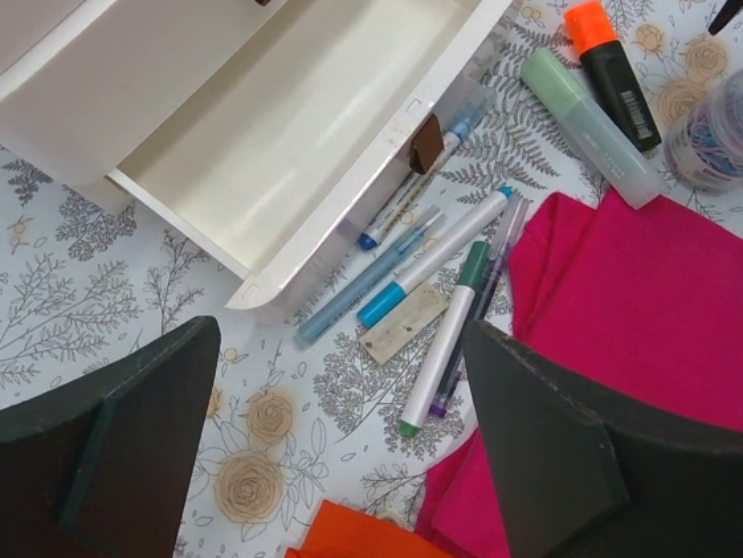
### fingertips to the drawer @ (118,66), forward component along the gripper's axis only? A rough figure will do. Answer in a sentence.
In the pointing direction, the distance still to close between the jaws and the drawer @ (118,66) is 12 cm.

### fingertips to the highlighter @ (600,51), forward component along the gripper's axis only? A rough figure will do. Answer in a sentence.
In the pointing direction, the distance still to close between the jaws and the highlighter @ (600,51) is 24 cm.

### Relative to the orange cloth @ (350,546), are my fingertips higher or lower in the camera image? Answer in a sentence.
In the camera image, the fingertips appear higher than the orange cloth @ (350,546).

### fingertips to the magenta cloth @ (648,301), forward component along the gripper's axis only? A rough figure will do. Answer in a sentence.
In the pointing direction, the distance still to close between the jaws and the magenta cloth @ (648,301) is 9 cm.

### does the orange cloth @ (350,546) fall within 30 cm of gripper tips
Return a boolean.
True

